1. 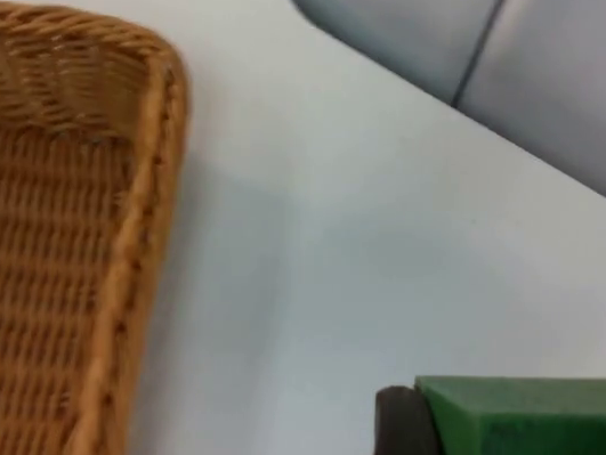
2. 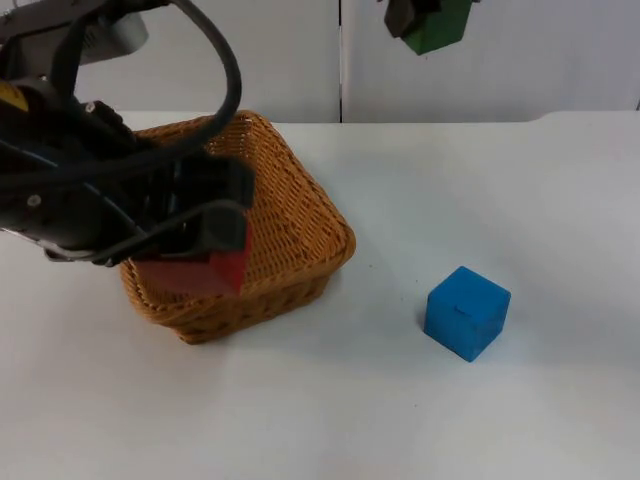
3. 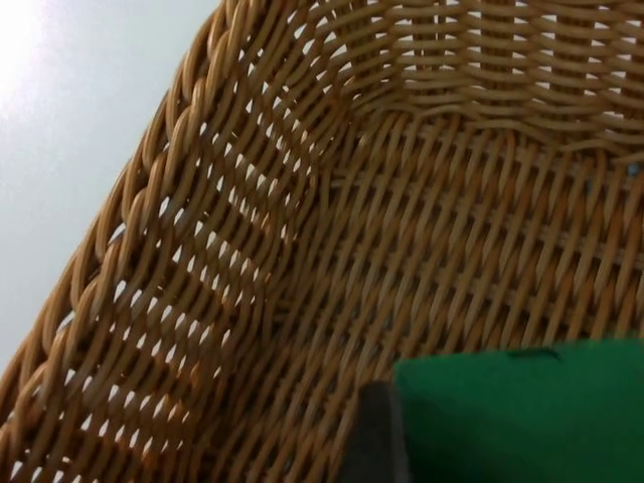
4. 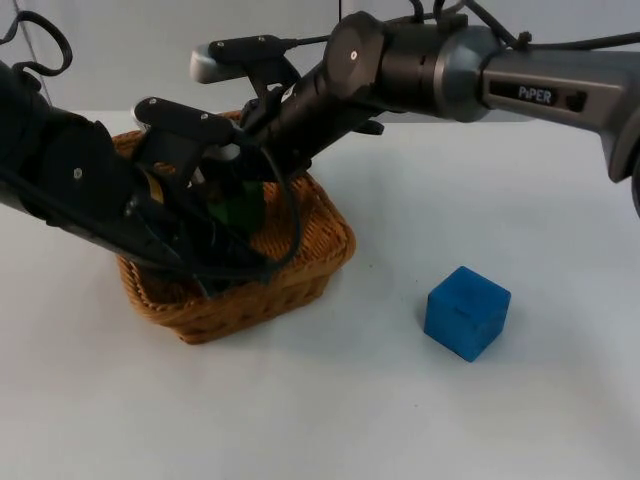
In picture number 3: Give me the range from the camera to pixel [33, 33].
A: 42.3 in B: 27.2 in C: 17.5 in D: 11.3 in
D
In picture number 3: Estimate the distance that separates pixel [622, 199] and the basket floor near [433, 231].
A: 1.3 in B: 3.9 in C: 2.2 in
C
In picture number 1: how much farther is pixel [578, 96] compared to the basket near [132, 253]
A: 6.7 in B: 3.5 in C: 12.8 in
B
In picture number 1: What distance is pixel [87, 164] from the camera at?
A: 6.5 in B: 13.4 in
B
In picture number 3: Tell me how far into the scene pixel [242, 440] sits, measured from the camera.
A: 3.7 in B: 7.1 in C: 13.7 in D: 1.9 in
B
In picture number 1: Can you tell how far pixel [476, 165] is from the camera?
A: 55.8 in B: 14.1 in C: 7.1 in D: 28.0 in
B
